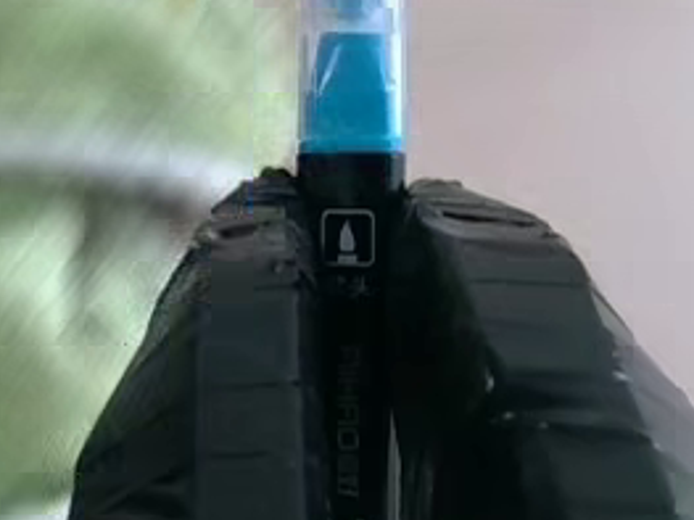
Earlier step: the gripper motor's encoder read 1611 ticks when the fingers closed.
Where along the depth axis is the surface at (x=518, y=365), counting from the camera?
6.6 cm
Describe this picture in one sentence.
Two dark gripper fingers hold a black marker upright, with its blue, clear-capped end at the top, against a blurry green and pale background.
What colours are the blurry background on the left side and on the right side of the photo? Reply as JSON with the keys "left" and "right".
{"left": "green and white", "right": "pale pinkish grey"}
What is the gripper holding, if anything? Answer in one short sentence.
The gripper is holding a black marker or pen with a blue end under a clear cap.
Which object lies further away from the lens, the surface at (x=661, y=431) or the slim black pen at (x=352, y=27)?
the slim black pen at (x=352, y=27)
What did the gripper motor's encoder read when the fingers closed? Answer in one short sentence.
The encoder read 1611 ticks.
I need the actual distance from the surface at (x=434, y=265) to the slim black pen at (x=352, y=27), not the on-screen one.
3.1 cm
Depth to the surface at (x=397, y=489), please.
9.0 cm
